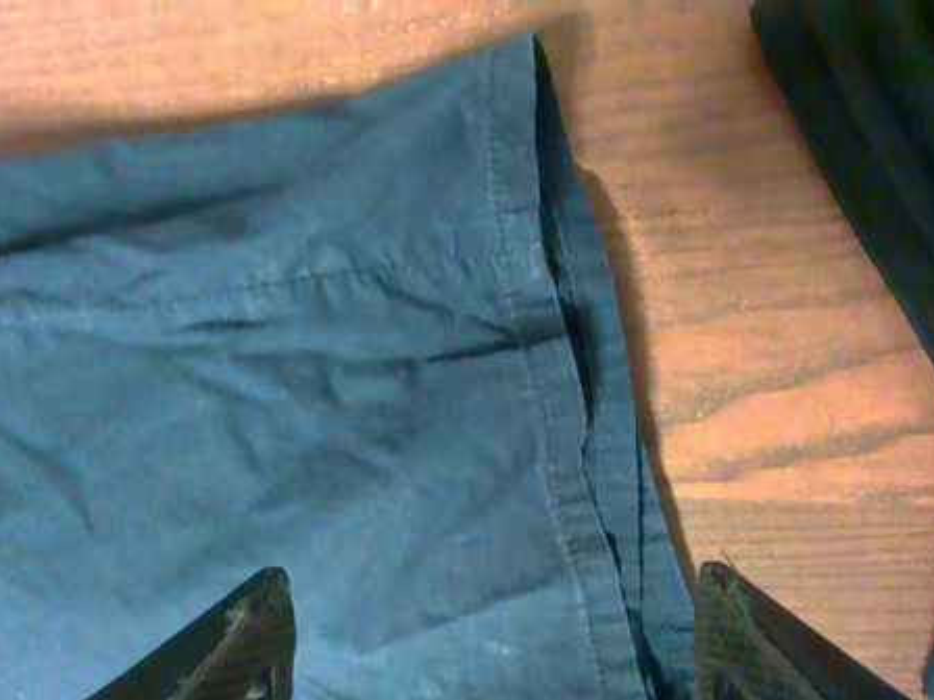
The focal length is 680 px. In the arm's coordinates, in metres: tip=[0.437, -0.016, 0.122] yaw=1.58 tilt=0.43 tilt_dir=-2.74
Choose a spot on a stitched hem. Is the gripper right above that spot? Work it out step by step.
Stitched hem: pixel (555, 417)
Where the gripper would land: (557, 463)
Offset right in the image: about 0.000 m
Offset up in the image: about 0.015 m
Image right, in the arm's axes = (cos(yaw), sin(yaw)) = (cos(1.58), sin(1.58)) = (-0.009, 1.000)
Image up, in the arm's axes = (-sin(yaw), cos(yaw)) = (-1.000, -0.009)
Move = offset right * image right + offset up * image up = 0.000 * (-0.009, 1.000) + 0.015 * (-1.000, -0.009) = (-0.015, 0.000) m
New position = tip + move = (0.437, -0.016) + (-0.015, 0.000) = (0.422, -0.016) m
Length of the move = sqrt((-0.015)^2 + 0.000^2) = 0.015 m
Lined up (within 0.02 m)? 0.015 < 0.02, so yes
